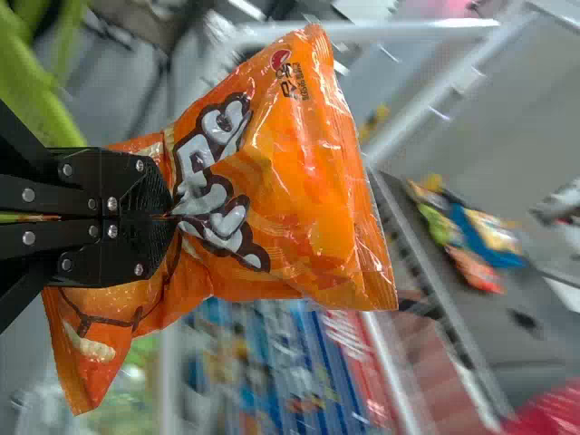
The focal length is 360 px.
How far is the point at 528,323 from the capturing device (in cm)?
125.8

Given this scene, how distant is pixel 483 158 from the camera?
1594 millimetres

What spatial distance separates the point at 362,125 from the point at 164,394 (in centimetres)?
198.9

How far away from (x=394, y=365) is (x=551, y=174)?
1734mm

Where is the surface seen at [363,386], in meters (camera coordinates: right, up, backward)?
(0.075, -0.184, -0.382)

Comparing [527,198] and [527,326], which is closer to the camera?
[527,326]

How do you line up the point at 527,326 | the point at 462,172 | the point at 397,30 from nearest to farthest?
the point at 397,30
the point at 527,326
the point at 462,172

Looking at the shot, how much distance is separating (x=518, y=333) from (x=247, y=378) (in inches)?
44.19

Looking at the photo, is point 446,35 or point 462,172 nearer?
point 446,35

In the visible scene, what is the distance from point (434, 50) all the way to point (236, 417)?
1935 millimetres

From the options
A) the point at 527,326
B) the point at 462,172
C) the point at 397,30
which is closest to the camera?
the point at 397,30

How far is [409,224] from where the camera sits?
122.1cm

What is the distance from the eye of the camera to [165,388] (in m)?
0.43

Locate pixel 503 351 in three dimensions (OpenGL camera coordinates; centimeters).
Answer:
(61.2, -39.8, -103.5)

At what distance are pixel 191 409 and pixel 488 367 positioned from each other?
82.8 centimetres

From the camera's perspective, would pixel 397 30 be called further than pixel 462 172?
No

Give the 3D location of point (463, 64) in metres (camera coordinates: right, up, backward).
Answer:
(0.199, 0.177, -0.416)

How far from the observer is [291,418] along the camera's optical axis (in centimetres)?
36.4

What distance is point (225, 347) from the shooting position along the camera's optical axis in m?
0.43

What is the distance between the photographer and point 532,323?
1.28 metres

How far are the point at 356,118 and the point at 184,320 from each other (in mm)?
1969

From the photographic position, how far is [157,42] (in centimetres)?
170.6

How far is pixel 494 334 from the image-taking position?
106.1 centimetres
